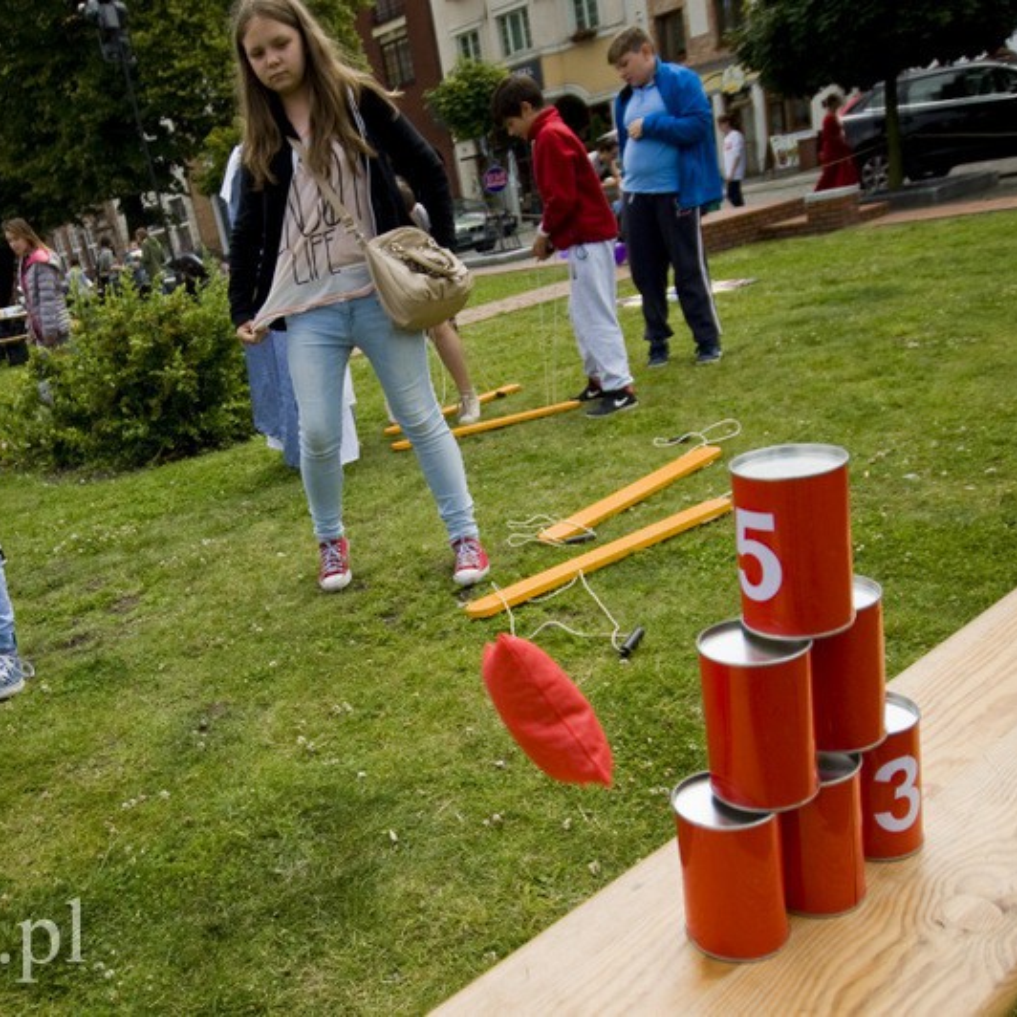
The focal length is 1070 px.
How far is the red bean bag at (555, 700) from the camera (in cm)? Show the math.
Edges: (497, 636), (609, 786)
True span: about 25.0 cm
Span in pixels = sqrt((609 - 497)^2 + (786 - 636)^2) = 187 px
Distance = focal length * true span / span in pixels = 1070 * 25.0 / 187 = 143.0 cm
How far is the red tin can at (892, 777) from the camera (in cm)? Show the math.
Edges: (891, 691), (894, 860)
True span: about 20.9 cm
Span in pixels = sqrt((894 - 891)^2 + (860 - 691)^2) = 169 px
Distance = focal length * true span / span in pixels = 1070 * 20.9 / 169 = 132.3 cm
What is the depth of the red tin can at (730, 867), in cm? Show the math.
Edges: (705, 774), (727, 961)
True span: about 21.3 cm
Span in pixels = sqrt((727 - 705)^2 + (961 - 774)^2) = 188 px
Distance = focal length * true span / span in pixels = 1070 * 21.3 / 188 = 121.2 cm
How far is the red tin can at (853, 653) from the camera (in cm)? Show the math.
Edges: (854, 577), (853, 753)
True span: about 20.7 cm
Span in pixels = sqrt((854 - 853)^2 + (753 - 577)^2) = 176 px
Distance = focal length * true span / span in pixels = 1070 * 20.7 / 176 = 125.8 cm
